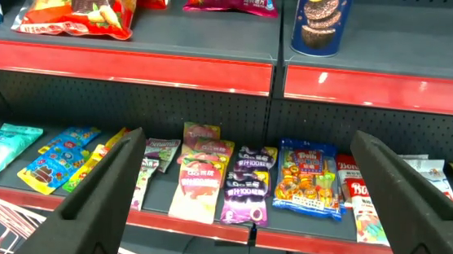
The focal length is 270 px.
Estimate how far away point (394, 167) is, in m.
0.102
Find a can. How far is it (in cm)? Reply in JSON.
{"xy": [322, 15], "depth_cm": 30.5}
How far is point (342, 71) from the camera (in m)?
0.307
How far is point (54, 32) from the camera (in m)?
0.369
